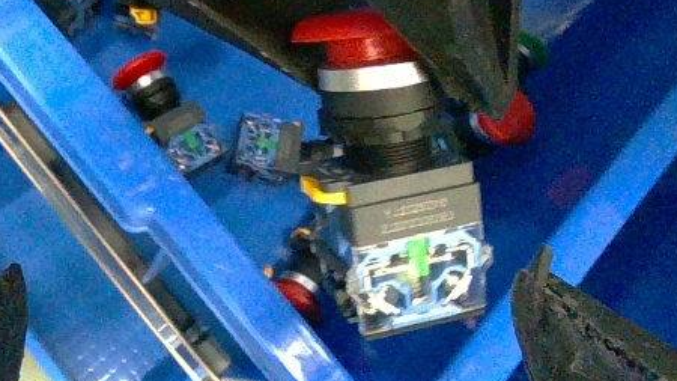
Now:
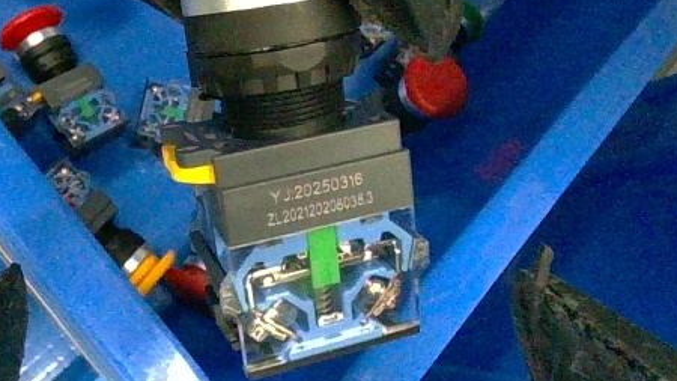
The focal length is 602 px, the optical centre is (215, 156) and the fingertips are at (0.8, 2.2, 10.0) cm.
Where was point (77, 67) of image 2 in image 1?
[181, 104]
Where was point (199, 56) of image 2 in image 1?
[334, 118]
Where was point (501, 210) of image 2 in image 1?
[574, 229]
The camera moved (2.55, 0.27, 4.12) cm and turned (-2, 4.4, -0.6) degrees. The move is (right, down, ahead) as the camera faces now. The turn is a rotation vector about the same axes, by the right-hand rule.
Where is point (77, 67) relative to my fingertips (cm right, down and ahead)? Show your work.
Match in image 1: (181, 104)
Lens distortion: small
Without the rotation = (181, 104) rotated by (2, -4.4, 0.6) degrees = (135, 82)
Parallax in x = 135 − 77 = 58 px
Pixels from centre = 135 − 215 = -80 px
Depth = (focal length × move right − pixels from centre × move ahead) / parallax = (602 × 2.55 − (-80) × 4.12) / 58 = (1535.1 − (-329.6)) / 58 = 1864.7 / 58 = 32.1 cm
Right of the camera = (x − centre x) × depth / focal length = (77 − 215) × 32.1 / 602 = -7.4 cm
Down from the camera = (y − centre y) × depth / focal length = (67 − 156) × 32.1 / 602 = -4.7 cm
Offset = (right, down, depth) − fingertips = (-7.4, -4.7, 32.1) − (0.8, 2.2, 10.0) = (-8.2, -6.9, 22.1) cm
Between the fingers? no
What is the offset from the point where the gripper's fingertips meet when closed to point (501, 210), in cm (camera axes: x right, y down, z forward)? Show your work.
Match in image 1: (574, 229)
Lens distortion: small, but the shift is too small to rely on once the turn is undone
Estimated depth ≈ 19.1 cm
Right of the camera = (x − centre x) × depth / focal length = (501 − 215) × 19.1 / 602 = 9.1 cm
Down from the camera = (y − centre y) × depth / focal length = (210 − 156) × 19.1 / 602 = 1.7 cm
Offset = (right, down, depth) − fingertips = (9.1, 1.7, 19.1) − (0.8, 2.2, 10.0) = (8.3, -0.5, 9.1) cm
Between the fingers? no
